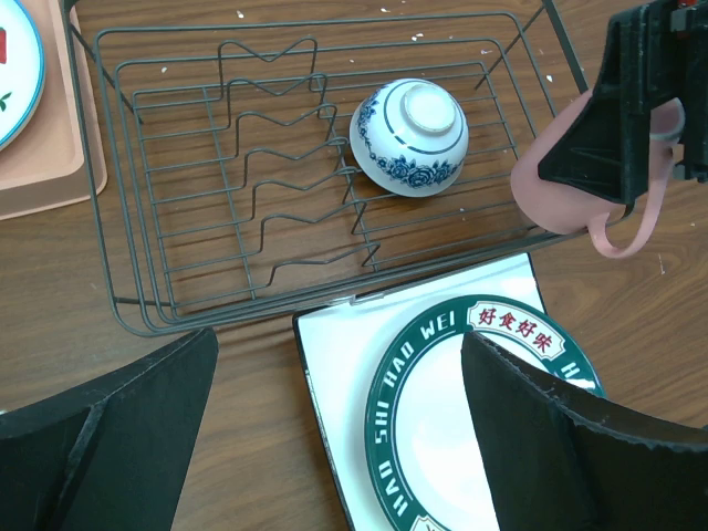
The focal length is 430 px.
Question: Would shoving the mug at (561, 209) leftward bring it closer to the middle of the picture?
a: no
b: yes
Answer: b

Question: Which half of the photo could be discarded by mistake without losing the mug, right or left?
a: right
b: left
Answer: b

